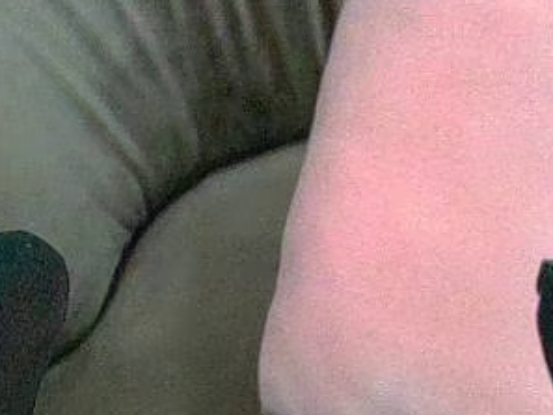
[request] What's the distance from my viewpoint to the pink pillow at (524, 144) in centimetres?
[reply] 40.4 centimetres
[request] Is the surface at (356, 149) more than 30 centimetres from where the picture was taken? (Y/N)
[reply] Y
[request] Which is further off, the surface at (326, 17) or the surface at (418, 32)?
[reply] The surface at (326, 17)
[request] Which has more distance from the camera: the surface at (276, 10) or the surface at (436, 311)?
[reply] The surface at (276, 10)
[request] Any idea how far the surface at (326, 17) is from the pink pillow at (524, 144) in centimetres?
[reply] 34.2 centimetres
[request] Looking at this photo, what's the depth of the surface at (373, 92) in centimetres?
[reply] 45.1 centimetres
